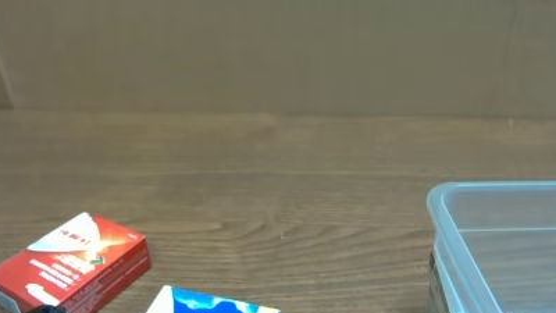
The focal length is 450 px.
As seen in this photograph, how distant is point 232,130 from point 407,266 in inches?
11.96

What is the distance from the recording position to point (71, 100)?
0.64m

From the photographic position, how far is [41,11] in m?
0.58

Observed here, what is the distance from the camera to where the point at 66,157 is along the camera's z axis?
0.52m

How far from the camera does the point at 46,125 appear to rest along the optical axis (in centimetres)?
59.7

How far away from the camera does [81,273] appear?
0.31 m

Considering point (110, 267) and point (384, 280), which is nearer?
point (110, 267)

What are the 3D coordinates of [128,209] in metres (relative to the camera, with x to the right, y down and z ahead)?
(-0.141, 0.050, 0.425)

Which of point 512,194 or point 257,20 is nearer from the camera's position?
point 512,194

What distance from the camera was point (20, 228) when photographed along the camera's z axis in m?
0.40

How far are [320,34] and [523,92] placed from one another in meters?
0.28

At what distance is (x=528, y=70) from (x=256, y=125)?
0.35 metres

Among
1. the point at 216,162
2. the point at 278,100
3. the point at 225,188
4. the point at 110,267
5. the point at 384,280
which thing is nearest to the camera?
the point at 110,267

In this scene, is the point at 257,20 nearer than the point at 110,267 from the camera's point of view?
No

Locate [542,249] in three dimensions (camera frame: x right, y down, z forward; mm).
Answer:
(192, 68, 321)

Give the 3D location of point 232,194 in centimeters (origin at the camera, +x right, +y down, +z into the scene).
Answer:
(-4.4, 3.7, 44.7)

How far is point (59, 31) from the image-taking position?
23.28 inches

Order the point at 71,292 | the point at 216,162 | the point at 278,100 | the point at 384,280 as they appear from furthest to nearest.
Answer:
the point at 278,100 → the point at 216,162 → the point at 384,280 → the point at 71,292

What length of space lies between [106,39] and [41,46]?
0.09 m

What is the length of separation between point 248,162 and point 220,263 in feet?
0.55

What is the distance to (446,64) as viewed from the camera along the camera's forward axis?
57.5cm

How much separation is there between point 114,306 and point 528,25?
546mm

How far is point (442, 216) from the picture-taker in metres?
0.25
